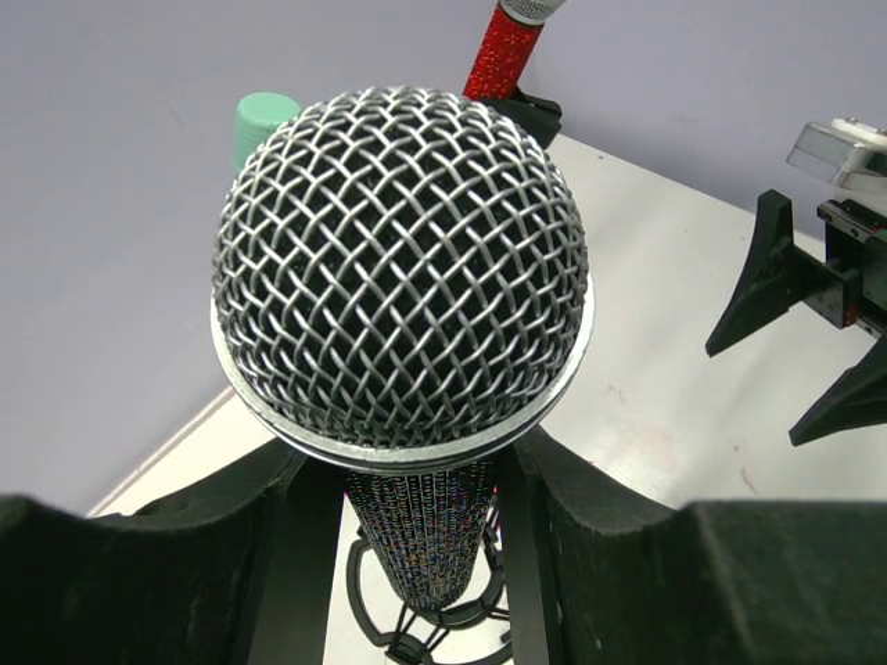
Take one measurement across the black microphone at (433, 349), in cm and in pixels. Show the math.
True span: about 5.3 cm
Edges: (216, 240), (550, 408)
Apparent span = sqrt((550 - 216)^2 + (408 - 240)^2) = 374 px
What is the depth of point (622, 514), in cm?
7.0
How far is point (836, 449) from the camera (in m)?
0.557
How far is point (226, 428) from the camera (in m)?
0.709
